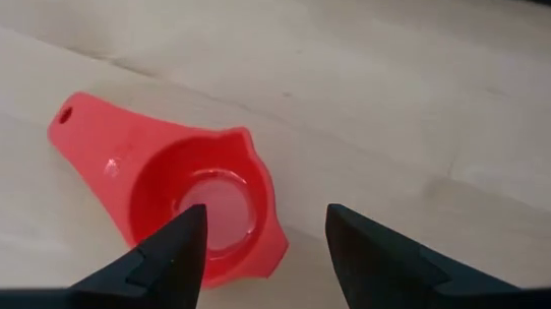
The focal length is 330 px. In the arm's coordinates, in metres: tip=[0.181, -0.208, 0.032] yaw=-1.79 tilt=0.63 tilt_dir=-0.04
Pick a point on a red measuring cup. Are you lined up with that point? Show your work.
Red measuring cup: pixel (157, 166)
Where the gripper would land if it went straight down: (274, 226)
Error right in the picture ≈ -0.052 m
Error up in the picture ≈ 0.027 m
Picture right, in the arm's axes = (cos(yaw), sin(yaw)) = (cos(-1.79), sin(-1.79)) = (-0.217, -0.976)
Picture up, in the arm's axes = (-sin(yaw), cos(yaw)) = (0.976, -0.217)
Move = error right × picture right + error up × picture up = -0.052 × (-0.217, -0.976) + 0.027 × (0.976, -0.217) = (0.038, 0.045) m
Goal = tip + move = (0.181, -0.208) + (0.038, 0.045) = (0.219, -0.163) m
Distance to move = √(0.038² + 0.045²) = 0.059 m
Lined up (within 0.02 m)? 0.059 ≥ 0.02, so no
